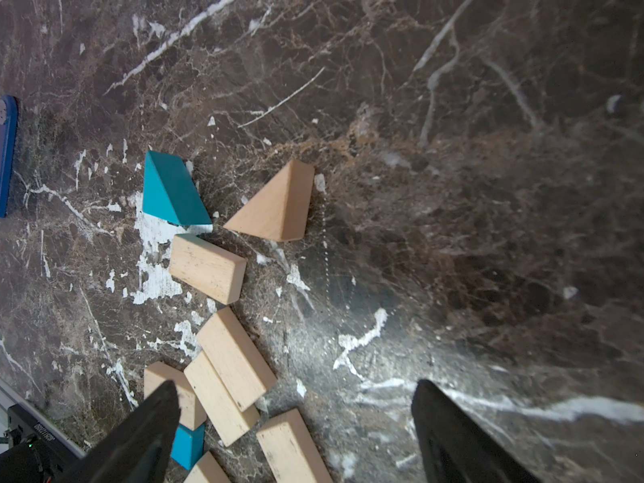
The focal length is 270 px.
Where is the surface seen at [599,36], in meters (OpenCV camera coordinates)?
(0.106, -0.074, 0.116)

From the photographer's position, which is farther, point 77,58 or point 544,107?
point 77,58

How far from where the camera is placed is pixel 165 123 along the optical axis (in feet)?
0.674

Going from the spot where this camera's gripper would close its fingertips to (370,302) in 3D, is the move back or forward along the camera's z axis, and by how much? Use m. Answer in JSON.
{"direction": "forward", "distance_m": 0.061}

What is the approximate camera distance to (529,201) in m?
0.127

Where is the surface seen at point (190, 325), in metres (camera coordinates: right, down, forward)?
(-0.108, 0.063, 0.210)

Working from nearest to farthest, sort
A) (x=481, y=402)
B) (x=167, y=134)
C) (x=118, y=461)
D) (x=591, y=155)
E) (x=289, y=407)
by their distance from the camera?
(x=118, y=461)
(x=591, y=155)
(x=481, y=402)
(x=289, y=407)
(x=167, y=134)

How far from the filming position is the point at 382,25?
0.143 m

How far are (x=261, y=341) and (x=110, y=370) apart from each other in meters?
0.201

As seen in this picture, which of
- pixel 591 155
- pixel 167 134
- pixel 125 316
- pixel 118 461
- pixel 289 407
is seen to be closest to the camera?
pixel 118 461

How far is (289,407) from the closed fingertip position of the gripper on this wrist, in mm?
101

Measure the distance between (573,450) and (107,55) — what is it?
401 mm

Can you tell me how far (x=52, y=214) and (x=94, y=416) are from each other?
22.0 centimetres

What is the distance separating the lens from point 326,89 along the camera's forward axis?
6.14 inches

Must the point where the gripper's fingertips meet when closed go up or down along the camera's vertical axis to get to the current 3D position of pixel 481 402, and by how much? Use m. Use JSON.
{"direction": "down", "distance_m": 0.022}

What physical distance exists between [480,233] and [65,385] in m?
0.452

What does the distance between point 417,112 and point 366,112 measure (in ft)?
0.084

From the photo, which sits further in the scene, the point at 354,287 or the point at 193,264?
the point at 193,264

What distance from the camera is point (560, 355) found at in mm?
127

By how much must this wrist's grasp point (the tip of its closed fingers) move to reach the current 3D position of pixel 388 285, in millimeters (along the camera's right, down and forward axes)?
(45, -29, 57)

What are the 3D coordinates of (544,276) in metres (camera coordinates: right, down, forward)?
(0.095, 0.014, 0.127)

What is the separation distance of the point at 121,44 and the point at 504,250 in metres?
0.317

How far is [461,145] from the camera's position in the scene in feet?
0.441

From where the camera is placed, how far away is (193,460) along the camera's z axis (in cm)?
20.3

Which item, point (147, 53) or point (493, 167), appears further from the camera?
point (147, 53)

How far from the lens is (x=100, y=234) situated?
0.819 ft

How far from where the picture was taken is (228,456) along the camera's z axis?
0.203 meters
